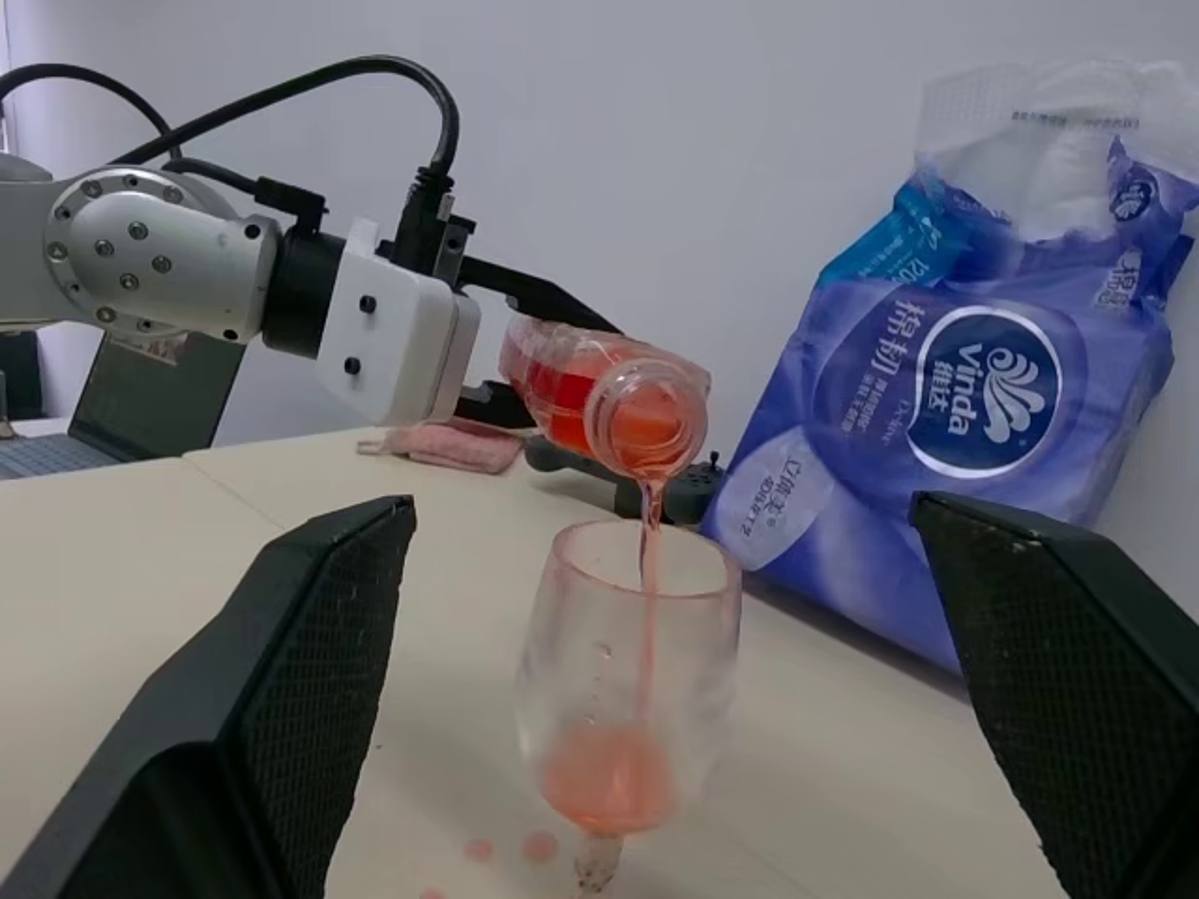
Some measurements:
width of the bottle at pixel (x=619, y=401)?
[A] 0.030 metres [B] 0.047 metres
B
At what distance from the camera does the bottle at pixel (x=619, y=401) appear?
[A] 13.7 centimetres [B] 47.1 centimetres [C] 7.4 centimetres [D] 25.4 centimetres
D
